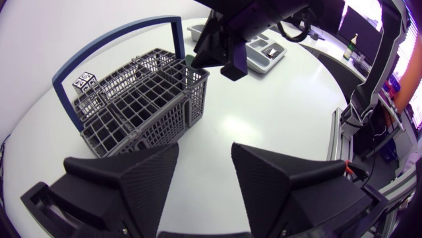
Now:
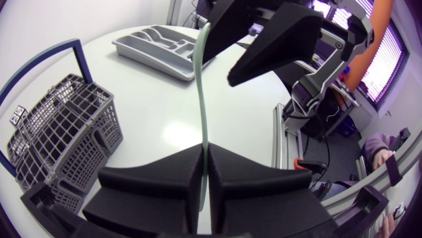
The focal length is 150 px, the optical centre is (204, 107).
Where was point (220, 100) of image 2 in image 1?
[289, 96]
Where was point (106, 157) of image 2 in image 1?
[184, 130]
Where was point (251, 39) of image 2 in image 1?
[314, 43]
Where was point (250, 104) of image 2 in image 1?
[314, 104]
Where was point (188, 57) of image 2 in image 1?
[262, 51]
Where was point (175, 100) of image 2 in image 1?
[251, 89]
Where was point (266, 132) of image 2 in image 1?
[324, 132]
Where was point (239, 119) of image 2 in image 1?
[304, 116]
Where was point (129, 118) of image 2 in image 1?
[208, 99]
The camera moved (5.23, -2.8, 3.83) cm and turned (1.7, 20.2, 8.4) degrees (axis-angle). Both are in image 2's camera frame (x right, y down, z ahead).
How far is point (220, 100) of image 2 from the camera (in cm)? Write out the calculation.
In image 1: (289, 96)
Lens distortion: too large to triangulate
Depth by eye ≈ 44.2 cm
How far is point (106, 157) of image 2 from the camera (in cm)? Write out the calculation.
In image 1: (184, 130)
Lens distortion: too large to triangulate
Depth by eye ≈ 22.6 cm
